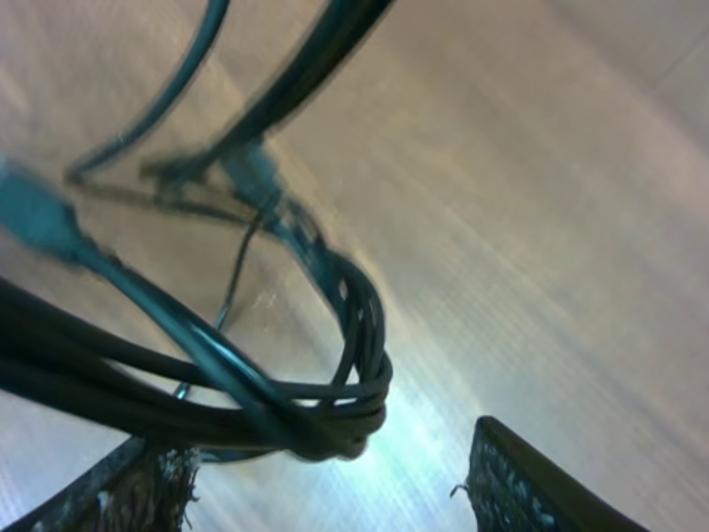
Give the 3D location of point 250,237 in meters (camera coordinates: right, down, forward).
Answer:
(-0.084, -0.023, 0.382)

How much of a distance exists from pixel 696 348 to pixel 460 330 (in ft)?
0.66

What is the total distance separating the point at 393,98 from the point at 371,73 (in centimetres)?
3.7

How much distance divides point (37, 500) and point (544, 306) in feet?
1.26

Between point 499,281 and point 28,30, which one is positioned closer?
point 499,281

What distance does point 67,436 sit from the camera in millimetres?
307

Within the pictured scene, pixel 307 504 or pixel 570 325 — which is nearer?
pixel 307 504

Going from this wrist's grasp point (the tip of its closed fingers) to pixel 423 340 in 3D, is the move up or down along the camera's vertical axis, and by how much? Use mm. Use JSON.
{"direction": "down", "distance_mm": 23}

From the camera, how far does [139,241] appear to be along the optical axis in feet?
1.21

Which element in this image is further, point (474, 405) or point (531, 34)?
point (531, 34)

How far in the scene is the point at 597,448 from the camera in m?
0.35

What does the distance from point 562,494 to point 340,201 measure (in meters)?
0.36

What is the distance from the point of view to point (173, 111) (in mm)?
422

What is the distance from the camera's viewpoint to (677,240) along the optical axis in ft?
1.46

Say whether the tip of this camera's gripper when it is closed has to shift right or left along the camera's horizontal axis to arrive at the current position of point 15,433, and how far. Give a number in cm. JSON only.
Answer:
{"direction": "left", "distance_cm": 21.8}

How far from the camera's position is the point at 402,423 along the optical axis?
34.1cm

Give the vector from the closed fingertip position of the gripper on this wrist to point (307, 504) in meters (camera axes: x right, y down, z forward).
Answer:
(-0.027, 0.122, 0.217)

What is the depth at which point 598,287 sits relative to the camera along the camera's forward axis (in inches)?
16.17

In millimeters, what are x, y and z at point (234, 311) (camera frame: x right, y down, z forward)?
(-90, 34, 356)

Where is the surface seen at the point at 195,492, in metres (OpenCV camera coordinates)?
(-0.103, 0.146, 0.305)

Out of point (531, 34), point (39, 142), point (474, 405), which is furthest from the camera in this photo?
point (531, 34)

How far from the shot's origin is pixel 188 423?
0.273 feet

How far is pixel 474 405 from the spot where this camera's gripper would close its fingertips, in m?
0.28

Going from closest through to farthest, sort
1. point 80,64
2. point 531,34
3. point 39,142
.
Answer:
point 39,142 < point 80,64 < point 531,34

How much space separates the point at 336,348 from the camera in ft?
1.17

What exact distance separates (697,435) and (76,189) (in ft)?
1.71

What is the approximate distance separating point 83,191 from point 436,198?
29.5 cm
